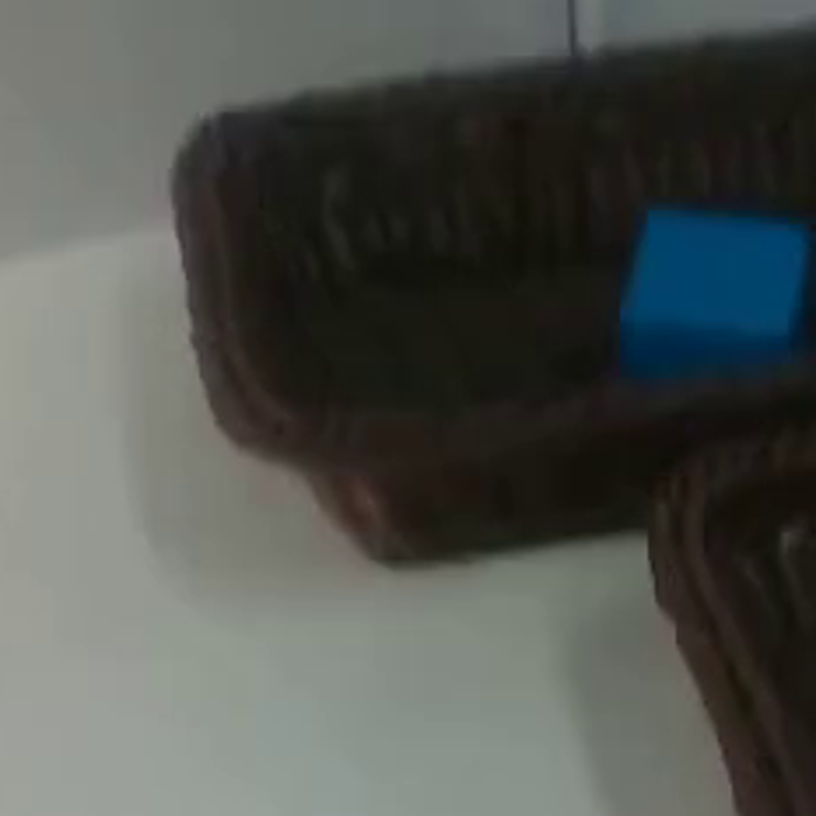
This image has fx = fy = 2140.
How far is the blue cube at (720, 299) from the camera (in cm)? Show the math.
True size ≈ 5.0 cm
Edges: (627, 290), (802, 307)
Size in pixels = √((802 - 627)² + (307 - 290)²) = 176 px
Depth = focal length · true size / size in pixels = 2140 · 5.0 / 176 = 60.8 cm
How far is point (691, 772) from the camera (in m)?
0.57
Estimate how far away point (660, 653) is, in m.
0.60
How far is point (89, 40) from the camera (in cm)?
72.2
